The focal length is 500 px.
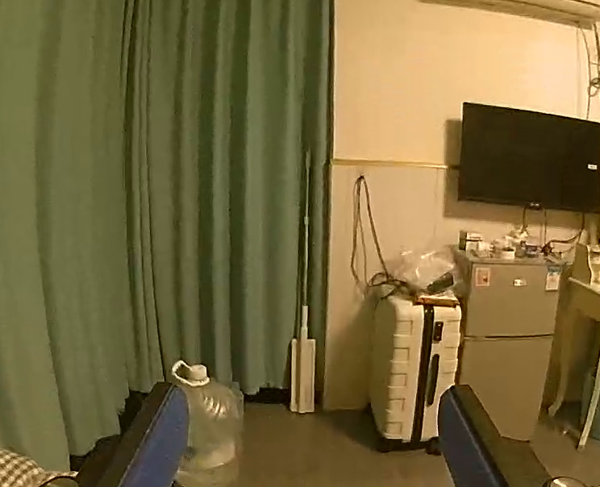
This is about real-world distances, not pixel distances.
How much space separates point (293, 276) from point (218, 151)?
656 millimetres

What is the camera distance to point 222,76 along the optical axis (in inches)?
84.20

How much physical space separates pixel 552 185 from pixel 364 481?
1501mm

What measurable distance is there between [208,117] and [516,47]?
1458mm

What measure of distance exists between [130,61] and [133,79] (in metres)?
0.09

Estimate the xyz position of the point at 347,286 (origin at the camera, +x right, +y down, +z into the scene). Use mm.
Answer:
(215, 193, 2223)

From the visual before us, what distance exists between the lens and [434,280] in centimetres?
179.8

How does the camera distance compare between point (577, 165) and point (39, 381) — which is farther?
point (577, 165)

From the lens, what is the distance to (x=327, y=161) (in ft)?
7.07

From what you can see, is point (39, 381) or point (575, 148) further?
point (575, 148)

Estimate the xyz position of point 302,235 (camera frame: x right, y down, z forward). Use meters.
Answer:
(0.012, -0.034, 2.248)

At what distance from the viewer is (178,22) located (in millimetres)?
2110

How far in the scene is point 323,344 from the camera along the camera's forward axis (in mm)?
2276

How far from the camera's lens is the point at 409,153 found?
2123 mm

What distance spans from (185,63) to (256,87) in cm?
35.3

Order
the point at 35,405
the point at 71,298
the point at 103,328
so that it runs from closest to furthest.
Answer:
the point at 35,405, the point at 71,298, the point at 103,328

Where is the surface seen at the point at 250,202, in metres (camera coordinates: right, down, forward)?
(-0.219, -0.180, 2.192)

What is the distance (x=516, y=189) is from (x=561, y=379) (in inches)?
36.98

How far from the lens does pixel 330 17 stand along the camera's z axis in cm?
206.9

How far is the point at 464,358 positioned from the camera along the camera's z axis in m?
1.80

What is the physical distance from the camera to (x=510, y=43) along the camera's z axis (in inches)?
79.64

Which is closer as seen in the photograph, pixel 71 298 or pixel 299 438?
pixel 71 298

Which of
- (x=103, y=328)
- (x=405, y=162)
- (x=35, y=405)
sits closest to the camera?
(x=35, y=405)
